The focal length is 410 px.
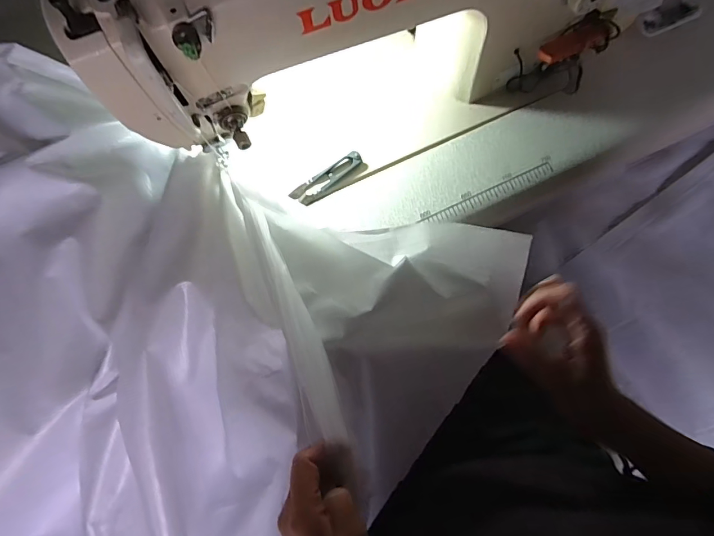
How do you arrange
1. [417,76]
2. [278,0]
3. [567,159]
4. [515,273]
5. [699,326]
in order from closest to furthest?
[278,0]
[515,273]
[567,159]
[417,76]
[699,326]

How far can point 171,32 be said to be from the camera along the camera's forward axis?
27.0cm

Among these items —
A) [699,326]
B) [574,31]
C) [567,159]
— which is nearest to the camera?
[574,31]

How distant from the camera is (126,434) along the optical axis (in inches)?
16.37

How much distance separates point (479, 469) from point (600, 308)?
0.36 meters

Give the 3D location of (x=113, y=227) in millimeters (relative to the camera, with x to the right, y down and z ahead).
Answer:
(-244, -41, 428)

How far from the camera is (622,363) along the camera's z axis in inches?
26.27

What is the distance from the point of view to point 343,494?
1.010 ft

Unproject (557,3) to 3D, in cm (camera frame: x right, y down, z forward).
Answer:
(18.7, -24.6, 37.7)

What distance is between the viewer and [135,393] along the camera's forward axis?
410mm

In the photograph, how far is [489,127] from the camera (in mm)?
474

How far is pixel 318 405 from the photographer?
335 millimetres

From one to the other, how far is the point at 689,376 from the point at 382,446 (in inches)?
20.01

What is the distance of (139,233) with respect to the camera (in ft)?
1.42

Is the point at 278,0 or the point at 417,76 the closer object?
the point at 278,0

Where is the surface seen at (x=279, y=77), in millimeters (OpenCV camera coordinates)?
(-98, -244, 537)

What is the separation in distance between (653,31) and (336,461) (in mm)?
608

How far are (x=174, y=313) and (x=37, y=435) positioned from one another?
18.4 centimetres

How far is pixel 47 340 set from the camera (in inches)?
16.45

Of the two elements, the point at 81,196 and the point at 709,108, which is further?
the point at 709,108

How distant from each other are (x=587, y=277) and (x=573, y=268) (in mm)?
25

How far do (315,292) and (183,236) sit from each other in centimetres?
14.6

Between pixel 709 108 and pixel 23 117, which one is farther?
pixel 709 108
